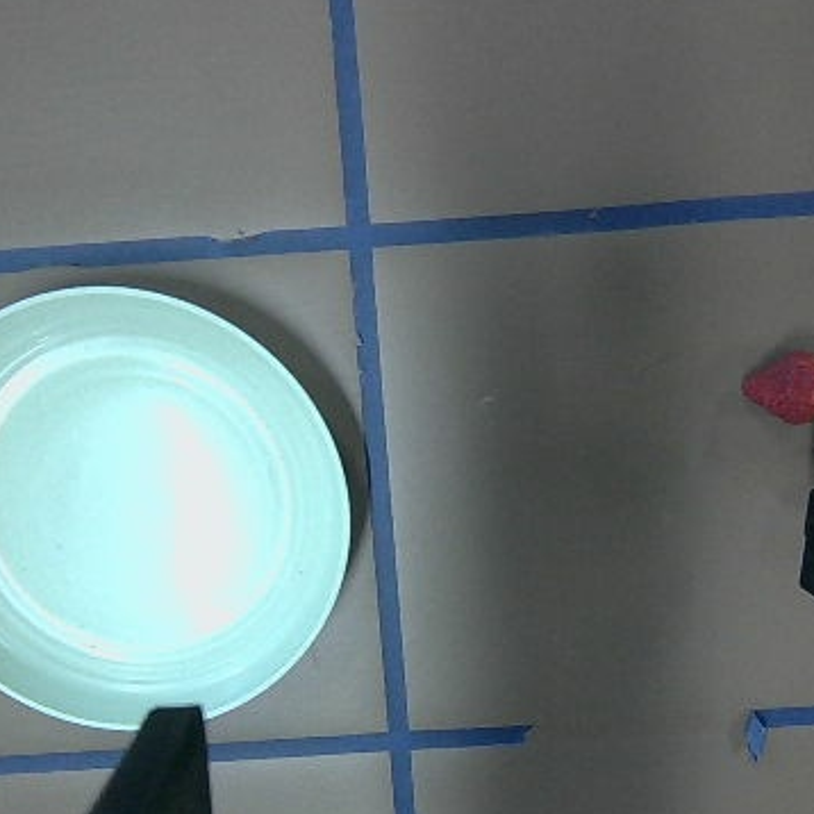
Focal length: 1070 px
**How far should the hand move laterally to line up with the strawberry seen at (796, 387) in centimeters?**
right: 12.5

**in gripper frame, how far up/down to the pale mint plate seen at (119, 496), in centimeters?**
down: 3.5

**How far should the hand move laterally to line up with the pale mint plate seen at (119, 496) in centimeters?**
left: 16.4

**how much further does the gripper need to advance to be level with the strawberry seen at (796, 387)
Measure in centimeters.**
29.1

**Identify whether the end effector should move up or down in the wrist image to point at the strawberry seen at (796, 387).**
up

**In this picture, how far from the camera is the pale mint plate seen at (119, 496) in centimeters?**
47.1

